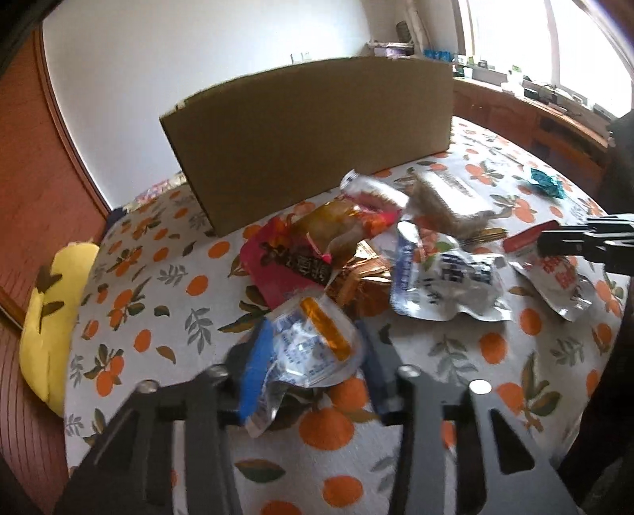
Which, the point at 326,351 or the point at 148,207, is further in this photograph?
the point at 148,207

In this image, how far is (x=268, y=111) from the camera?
0.520 feet

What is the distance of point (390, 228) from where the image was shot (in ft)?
0.62

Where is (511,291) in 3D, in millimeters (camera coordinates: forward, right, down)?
(130, 136, 23)

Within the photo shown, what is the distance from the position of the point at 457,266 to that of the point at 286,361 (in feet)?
0.36

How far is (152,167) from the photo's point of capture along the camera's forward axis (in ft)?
5.13

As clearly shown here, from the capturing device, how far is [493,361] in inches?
4.10

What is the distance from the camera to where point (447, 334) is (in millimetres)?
123

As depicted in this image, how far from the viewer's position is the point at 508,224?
17.1 centimetres

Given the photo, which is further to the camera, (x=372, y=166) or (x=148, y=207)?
(x=148, y=207)

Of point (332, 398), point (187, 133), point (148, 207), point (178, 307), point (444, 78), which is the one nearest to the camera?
point (332, 398)

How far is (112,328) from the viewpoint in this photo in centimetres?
16.2

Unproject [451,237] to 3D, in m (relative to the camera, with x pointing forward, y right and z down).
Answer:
(0.154, 0.094, -0.014)

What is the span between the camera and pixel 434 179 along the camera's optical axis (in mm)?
193

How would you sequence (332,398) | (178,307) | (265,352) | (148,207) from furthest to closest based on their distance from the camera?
(148,207) → (178,307) → (332,398) → (265,352)

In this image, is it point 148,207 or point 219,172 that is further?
point 148,207

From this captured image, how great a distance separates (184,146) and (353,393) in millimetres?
194

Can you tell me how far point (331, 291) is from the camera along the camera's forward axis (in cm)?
13.6

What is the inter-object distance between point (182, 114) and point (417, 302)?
0.645 feet

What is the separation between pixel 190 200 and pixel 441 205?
0.29m

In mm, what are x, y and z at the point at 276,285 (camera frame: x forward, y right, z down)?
(161, -27, 19)

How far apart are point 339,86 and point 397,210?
0.375 ft

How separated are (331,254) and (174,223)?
0.21 meters
